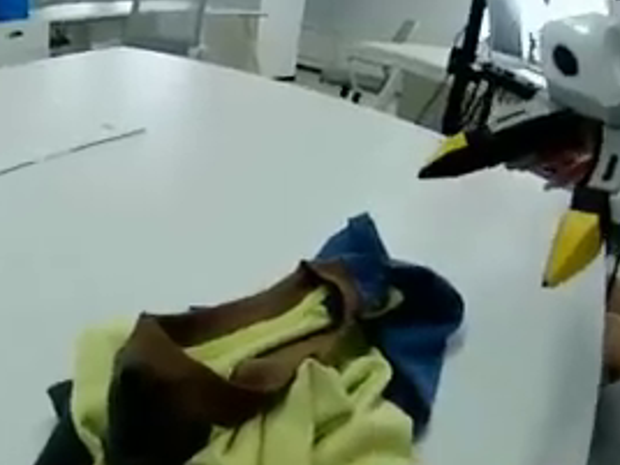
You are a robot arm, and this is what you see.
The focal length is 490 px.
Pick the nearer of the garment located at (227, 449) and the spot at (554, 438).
The garment located at (227, 449) is nearer the lens.
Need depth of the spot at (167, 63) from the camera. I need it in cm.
Looks like 102.0 cm.
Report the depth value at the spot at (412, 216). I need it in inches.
About 19.9 in.
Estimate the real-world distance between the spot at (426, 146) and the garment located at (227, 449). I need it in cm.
approx 66.1 cm
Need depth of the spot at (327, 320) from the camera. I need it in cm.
26.0 cm.
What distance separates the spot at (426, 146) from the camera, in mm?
Depth: 756 mm.
